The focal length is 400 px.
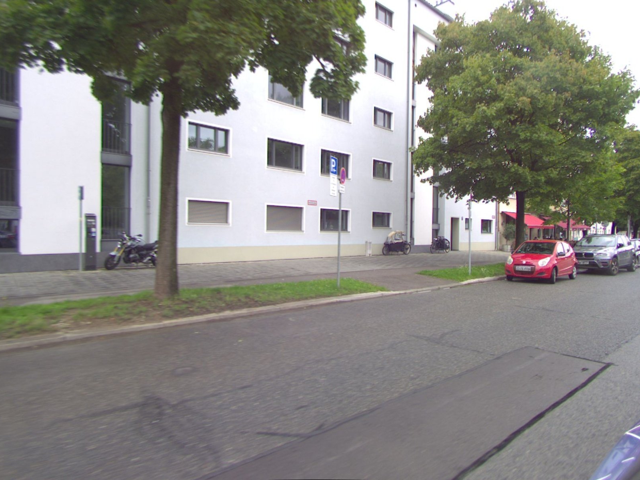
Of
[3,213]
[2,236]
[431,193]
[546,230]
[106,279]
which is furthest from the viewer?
[546,230]

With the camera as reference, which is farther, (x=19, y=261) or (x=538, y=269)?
(x=538, y=269)

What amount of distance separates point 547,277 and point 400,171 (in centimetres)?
1121

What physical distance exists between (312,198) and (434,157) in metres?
5.88

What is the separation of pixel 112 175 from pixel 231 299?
10406 millimetres

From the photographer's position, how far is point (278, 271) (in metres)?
13.2

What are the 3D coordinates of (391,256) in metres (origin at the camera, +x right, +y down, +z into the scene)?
(3.71, 0.83, 20.54)

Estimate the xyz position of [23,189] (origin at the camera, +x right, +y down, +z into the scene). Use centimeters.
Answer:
(-894, -146, 1195)

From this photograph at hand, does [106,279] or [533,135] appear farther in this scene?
[533,135]

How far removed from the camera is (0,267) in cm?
1137

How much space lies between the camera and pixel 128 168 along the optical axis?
46.8ft

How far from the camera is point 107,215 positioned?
13633mm

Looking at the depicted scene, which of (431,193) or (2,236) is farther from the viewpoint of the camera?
(431,193)

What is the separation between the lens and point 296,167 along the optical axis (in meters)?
18.8

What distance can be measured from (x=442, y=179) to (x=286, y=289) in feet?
41.0

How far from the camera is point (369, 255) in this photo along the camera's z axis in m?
21.0

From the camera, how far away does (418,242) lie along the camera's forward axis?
85.4 ft

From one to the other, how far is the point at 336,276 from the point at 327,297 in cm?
276

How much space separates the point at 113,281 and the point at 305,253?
10029 millimetres

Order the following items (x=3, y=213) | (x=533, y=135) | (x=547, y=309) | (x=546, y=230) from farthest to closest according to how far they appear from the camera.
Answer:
(x=546, y=230), (x=533, y=135), (x=3, y=213), (x=547, y=309)

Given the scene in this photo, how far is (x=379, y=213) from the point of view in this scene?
2513 centimetres

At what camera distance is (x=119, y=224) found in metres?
13.9

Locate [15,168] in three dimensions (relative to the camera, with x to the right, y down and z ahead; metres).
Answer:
(-9.17, -2.08, 11.93)
